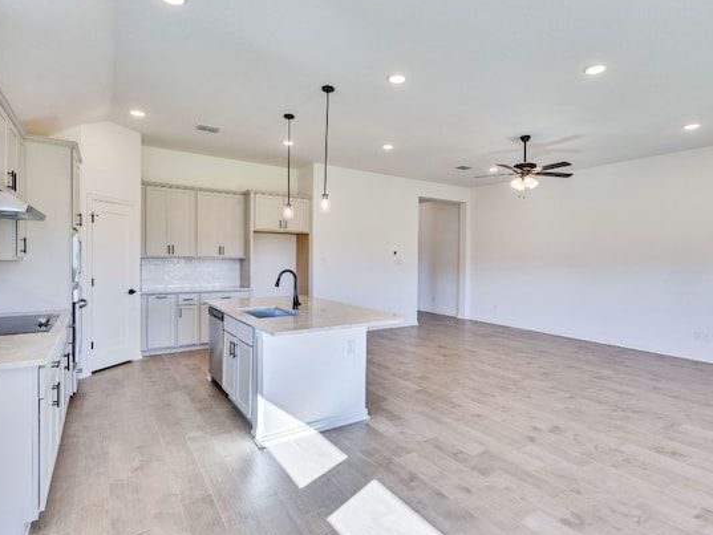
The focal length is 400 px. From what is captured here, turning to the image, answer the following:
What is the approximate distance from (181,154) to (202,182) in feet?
1.55

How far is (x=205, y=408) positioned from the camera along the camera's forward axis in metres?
3.52

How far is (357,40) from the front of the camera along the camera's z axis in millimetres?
2761

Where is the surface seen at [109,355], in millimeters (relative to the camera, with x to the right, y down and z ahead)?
(-2846, 1011, 4592)

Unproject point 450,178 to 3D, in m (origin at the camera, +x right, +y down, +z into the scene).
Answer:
(1.80, -1.70, 7.52)

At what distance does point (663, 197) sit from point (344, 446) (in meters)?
5.79

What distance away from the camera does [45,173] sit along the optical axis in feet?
10.9

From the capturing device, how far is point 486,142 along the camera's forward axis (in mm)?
5173

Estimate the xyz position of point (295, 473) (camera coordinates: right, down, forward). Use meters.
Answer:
(-0.39, 1.30, 2.49)

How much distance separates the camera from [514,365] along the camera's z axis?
495 cm

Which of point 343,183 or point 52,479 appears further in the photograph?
point 343,183

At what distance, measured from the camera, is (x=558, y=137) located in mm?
4872

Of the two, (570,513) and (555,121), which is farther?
(555,121)

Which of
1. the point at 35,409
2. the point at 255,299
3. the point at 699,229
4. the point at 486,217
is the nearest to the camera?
the point at 35,409

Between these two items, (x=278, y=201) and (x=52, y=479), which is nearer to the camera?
(x=52, y=479)

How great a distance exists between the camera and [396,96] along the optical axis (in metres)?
3.71

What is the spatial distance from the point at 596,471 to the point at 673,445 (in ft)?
2.87

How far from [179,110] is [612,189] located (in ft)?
20.4

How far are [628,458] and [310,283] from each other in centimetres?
467

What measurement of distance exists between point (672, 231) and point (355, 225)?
4.73 meters

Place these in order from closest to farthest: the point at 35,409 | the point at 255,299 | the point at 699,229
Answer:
the point at 35,409
the point at 255,299
the point at 699,229

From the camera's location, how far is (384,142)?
17.2ft

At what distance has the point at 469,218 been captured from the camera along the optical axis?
8.42 meters
